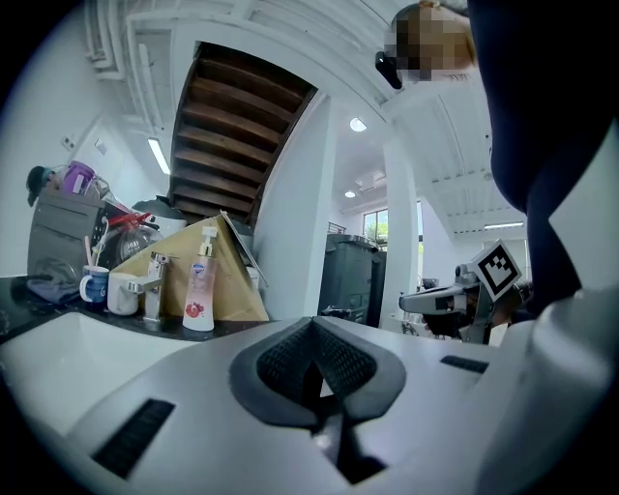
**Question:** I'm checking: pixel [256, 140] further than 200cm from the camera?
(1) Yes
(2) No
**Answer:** (2)

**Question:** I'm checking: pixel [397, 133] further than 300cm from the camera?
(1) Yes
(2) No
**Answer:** (2)

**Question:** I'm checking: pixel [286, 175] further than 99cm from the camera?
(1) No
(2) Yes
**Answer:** (2)

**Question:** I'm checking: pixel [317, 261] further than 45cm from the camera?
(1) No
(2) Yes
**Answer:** (2)

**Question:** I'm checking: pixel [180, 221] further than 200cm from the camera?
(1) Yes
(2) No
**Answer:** (2)

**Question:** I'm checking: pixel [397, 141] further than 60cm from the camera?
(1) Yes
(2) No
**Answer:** (1)

